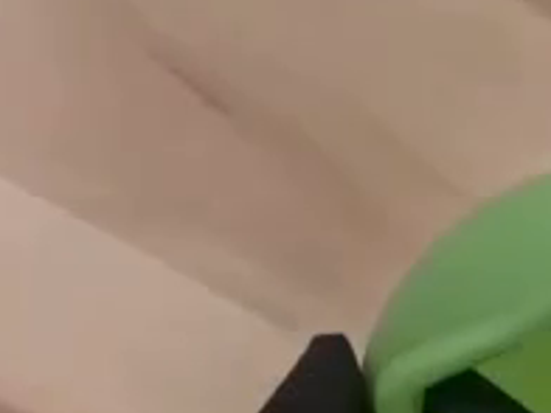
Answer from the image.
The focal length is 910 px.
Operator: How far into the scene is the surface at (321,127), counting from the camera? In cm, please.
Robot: around 17.6 centimetres
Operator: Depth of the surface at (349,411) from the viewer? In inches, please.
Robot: around 3.3 inches
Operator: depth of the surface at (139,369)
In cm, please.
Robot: around 18.9 centimetres
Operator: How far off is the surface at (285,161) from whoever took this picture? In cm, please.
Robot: around 17.8 centimetres
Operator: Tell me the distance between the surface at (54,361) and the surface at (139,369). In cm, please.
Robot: around 1.7 centimetres
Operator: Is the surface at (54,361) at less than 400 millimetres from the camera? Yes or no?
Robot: yes
